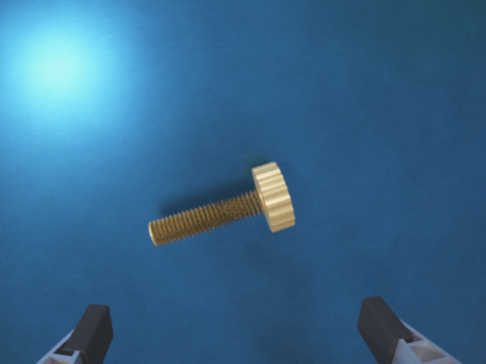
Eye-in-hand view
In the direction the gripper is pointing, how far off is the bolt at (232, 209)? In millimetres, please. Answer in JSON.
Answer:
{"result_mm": 110}
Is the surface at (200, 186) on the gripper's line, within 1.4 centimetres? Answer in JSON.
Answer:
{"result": false}
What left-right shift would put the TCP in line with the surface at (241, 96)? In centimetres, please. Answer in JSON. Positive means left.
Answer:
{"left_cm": -1}
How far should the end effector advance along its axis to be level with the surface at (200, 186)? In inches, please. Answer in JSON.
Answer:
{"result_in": 6}
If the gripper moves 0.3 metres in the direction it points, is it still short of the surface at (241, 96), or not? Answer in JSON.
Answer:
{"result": false}
